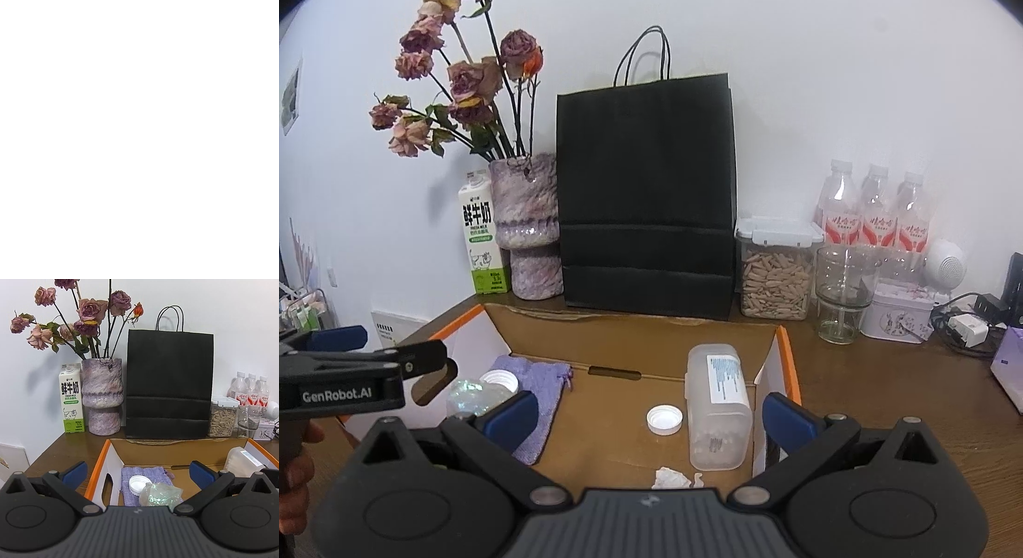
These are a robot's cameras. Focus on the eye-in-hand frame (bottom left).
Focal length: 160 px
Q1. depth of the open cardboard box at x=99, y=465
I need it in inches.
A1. 9.1 in

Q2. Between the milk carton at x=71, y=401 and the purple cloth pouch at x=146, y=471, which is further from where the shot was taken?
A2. The milk carton

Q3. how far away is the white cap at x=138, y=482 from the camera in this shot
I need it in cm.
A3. 26.7 cm

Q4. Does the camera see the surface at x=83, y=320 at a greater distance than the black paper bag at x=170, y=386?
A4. No

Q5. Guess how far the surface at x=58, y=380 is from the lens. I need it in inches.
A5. 22.5 in

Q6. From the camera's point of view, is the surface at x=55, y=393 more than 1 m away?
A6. No

